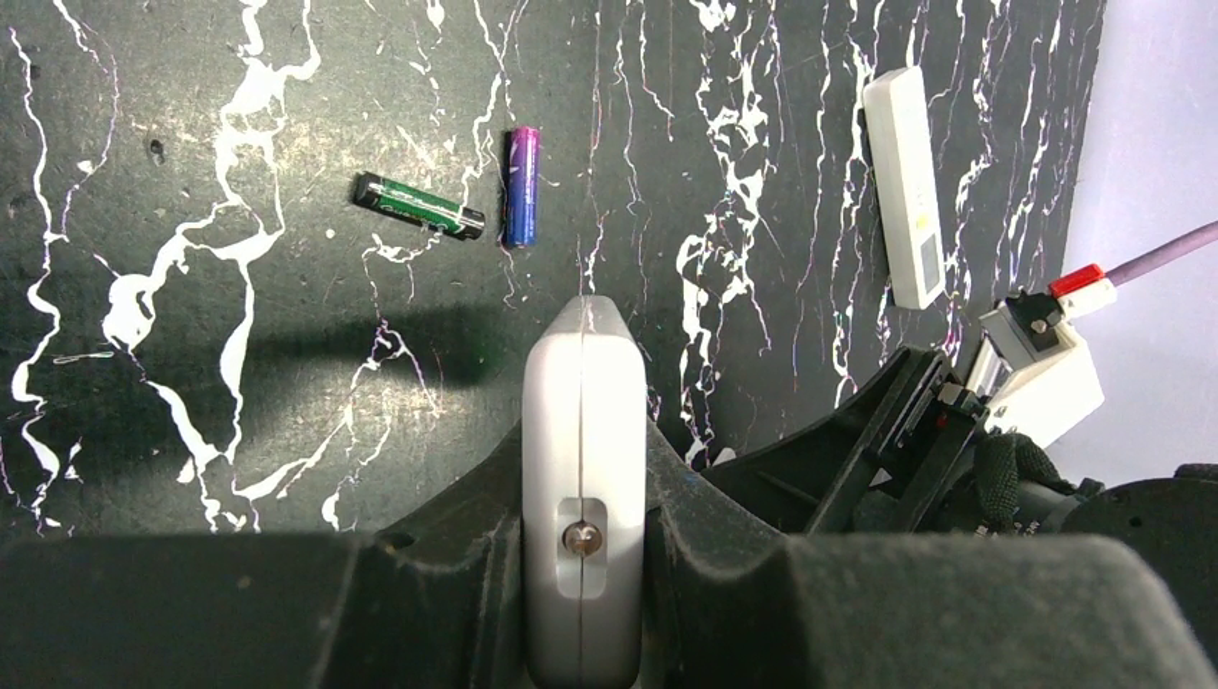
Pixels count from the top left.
**What's the minimum gripper opening that fits around the remote control in m?**
0.036

**real length of the remote control in m?**
0.150

